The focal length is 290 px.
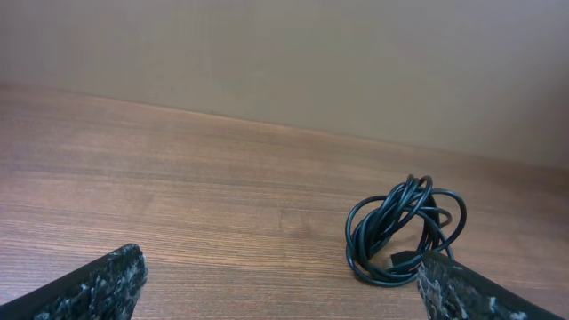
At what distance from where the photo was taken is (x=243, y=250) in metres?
0.316

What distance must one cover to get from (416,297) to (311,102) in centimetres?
41.6

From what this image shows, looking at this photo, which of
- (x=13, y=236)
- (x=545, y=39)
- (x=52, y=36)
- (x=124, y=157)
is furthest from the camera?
(x=545, y=39)

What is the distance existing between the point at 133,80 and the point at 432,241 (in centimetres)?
57.3

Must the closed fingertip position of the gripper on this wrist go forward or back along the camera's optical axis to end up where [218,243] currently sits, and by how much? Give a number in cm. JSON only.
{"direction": "forward", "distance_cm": 22.0}

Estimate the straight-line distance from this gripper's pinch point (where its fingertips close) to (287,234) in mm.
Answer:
261

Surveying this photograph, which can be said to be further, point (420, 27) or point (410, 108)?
point (410, 108)

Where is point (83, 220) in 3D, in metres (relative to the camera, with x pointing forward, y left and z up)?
(0.302, 0.214, -0.063)

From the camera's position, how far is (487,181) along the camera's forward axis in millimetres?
609

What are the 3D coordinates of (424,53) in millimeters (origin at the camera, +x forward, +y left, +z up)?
(579, -282, 217)

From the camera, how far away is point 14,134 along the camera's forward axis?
402mm

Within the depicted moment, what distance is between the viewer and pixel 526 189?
2.024 feet

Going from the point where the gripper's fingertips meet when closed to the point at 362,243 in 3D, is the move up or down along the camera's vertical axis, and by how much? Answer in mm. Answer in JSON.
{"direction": "down", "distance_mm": 52}

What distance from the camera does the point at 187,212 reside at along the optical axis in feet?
1.138

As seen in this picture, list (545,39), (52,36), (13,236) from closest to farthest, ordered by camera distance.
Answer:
(13,236) → (52,36) → (545,39)

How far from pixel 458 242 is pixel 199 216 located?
360mm

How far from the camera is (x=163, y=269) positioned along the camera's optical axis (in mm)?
274

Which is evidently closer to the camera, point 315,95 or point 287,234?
point 287,234

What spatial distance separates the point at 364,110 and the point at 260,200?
0.358 m

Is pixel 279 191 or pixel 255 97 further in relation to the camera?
pixel 255 97

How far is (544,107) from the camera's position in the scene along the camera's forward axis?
0.670 m

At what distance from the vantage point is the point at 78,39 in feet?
1.672

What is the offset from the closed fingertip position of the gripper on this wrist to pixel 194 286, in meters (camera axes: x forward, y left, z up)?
(0.171, 0.084, -0.083)

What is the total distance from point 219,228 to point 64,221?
0.519ft

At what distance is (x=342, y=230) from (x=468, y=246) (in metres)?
0.188

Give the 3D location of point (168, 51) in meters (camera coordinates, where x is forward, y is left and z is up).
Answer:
(0.534, 0.217, 0.204)

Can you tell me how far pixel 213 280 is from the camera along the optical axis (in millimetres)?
276
